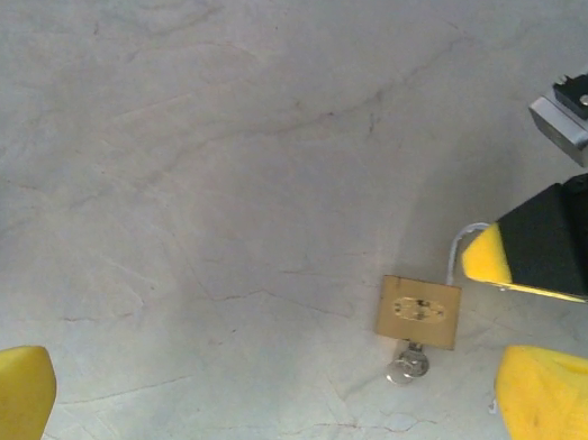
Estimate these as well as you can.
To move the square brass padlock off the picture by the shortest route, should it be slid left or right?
right
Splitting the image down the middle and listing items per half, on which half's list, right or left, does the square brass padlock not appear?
left
